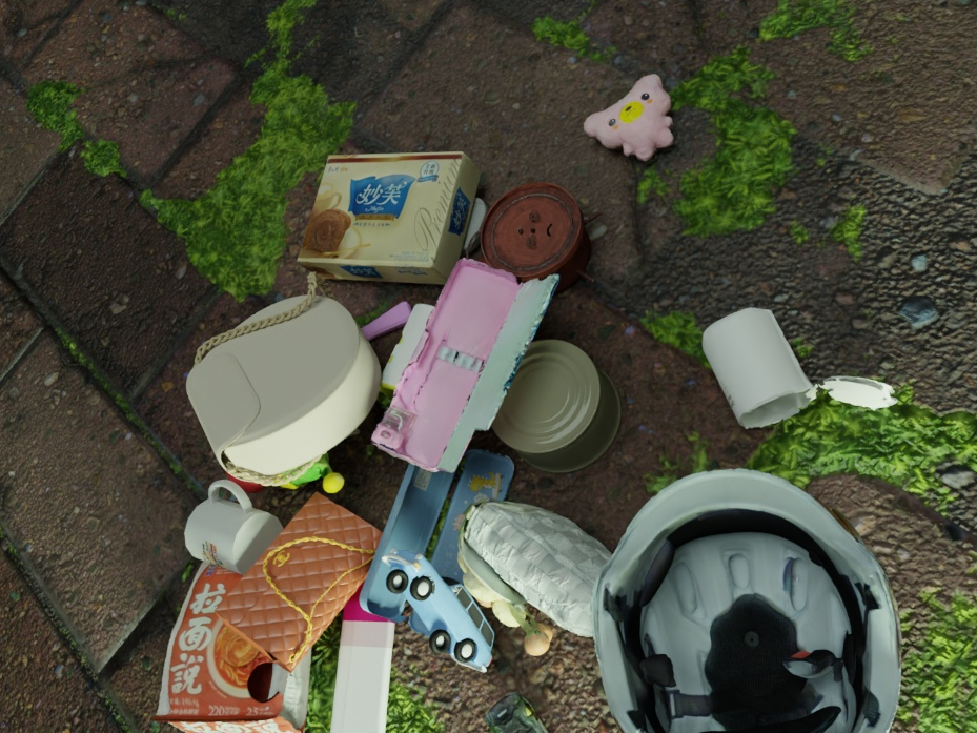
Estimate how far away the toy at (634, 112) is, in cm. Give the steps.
Opposite edges: (587, 135), (662, 80)
Physical span ≈ 10.6 cm
Apparent span = √((662 - 587)² + (135 - 80)²) = 93 px
Focal length ≈ 970 px
Depth = focal length × physical span / apparent span = 970 × 10.6 / 93 = 110.6 cm
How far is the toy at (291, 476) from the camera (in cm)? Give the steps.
Opposite edges: (228, 475), (341, 475)
Physical span ≈ 13.2 cm
Apparent span = 341 - 228 = 113 px
Depth = focal length × physical span / apparent span = 970 × 13.2 / 113 = 113.3 cm
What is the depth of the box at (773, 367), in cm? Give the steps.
Opposite edges: (733, 412), (891, 386)
Physical span ≈ 15.3 cm
Apparent span = √((891 - 733)² + (412 - 386)²) = 160 px
Depth = focal length × physical span / apparent span = 970 × 15.3 / 160 = 92.8 cm
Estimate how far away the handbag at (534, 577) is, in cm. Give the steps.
Opposite edges: (459, 532), (597, 584)
Physical span ≈ 14.3 cm
Apparent span = √((597 - 459)² + (584 - 532)²) = 147 px
Depth = focal length × physical span / apparent span = 970 × 14.3 / 147 = 94.4 cm
